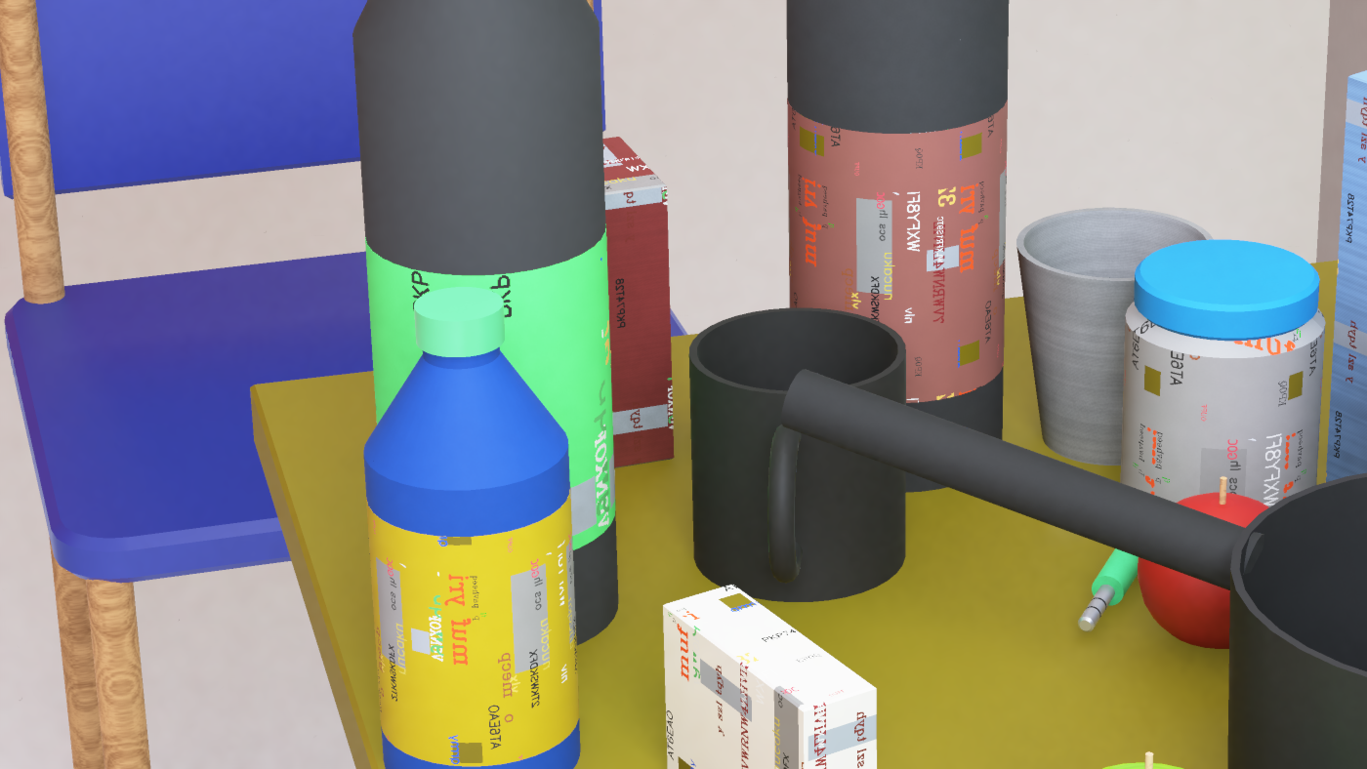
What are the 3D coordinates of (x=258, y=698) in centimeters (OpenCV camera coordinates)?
(-34.3, 25.3, 290.3)

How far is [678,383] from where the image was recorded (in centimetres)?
156.9

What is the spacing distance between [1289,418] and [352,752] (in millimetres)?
382

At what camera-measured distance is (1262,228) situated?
3.786m

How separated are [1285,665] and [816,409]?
0.200 meters

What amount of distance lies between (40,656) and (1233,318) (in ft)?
5.862

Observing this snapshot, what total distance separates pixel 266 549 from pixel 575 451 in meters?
0.866

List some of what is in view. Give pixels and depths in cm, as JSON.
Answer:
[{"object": "jar", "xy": [1222, 372], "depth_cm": 137.6}, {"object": "bottle", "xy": [472, 555], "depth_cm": 120.6}]

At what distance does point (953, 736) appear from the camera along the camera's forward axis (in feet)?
4.203

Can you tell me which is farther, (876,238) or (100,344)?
(100,344)

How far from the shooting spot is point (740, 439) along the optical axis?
1357 mm

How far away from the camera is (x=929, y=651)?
4.394ft

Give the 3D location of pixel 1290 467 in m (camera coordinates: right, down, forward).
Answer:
(0.236, 0.032, 1.401)

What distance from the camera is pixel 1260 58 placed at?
14.065ft

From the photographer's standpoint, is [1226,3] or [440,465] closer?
[440,465]

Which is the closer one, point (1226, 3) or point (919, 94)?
point (919, 94)

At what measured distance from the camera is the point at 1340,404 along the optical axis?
1442 mm

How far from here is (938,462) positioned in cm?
124.3
